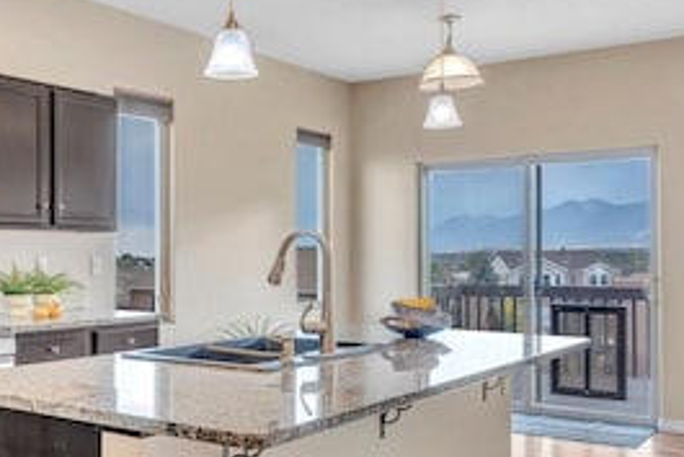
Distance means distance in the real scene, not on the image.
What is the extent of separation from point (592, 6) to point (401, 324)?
3.01 meters

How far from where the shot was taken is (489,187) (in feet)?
23.7

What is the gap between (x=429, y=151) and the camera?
24.1 feet

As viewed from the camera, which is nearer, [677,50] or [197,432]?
[197,432]

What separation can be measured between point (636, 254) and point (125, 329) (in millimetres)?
3844

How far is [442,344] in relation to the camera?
331 cm

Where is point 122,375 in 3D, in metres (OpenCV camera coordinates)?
(-0.56, 0.38, 2.28)

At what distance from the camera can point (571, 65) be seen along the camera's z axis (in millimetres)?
6857

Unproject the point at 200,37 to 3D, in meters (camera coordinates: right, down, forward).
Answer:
(-0.92, -1.24, 5.85)

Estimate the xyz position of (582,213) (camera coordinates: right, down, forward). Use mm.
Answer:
(1660, -107, 6911)

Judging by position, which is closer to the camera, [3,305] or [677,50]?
[3,305]

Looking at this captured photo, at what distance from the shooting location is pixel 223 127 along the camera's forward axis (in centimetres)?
606

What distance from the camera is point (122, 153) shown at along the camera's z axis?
5.28m

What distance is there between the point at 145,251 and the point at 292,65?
216 centimetres

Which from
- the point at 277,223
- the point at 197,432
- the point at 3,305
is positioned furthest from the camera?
the point at 277,223

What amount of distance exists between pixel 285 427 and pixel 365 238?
596cm

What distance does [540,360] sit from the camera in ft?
10.2

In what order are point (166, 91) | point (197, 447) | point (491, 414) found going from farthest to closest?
point (166, 91) → point (491, 414) → point (197, 447)

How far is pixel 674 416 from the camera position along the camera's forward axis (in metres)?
6.51

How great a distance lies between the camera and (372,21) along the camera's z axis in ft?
18.7

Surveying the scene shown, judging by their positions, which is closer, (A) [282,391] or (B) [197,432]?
(B) [197,432]

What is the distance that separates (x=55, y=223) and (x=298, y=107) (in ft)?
9.46

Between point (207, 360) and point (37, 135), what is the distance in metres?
2.16
